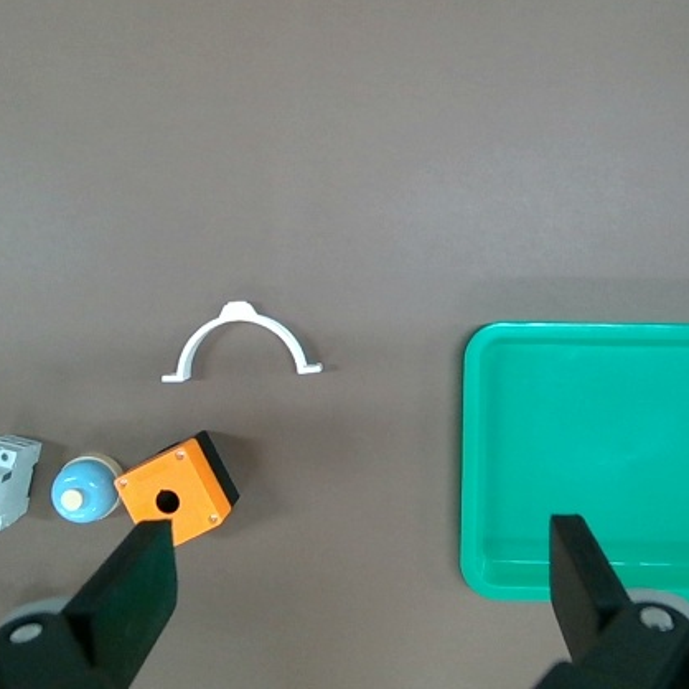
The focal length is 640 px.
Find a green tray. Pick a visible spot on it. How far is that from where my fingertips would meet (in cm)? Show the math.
Where the fingertips would meet: at (362, 528), depth ≈ 16.4 cm
Green tray: at (673, 434), depth ≈ 61.4 cm
Forward = object depth − fingertip depth = 61.4 − 16.4 = 45.0 cm
Right of the fingertips ≈ 27.1 cm
Down from the fingertips ≈ 7.4 cm
Straight-line distance = √(forward² + right² + down²) = √(45.0² + 27.1² + 7.4²) = 53.0 cm
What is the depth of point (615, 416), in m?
0.61
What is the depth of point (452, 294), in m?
0.61
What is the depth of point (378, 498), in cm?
62.2
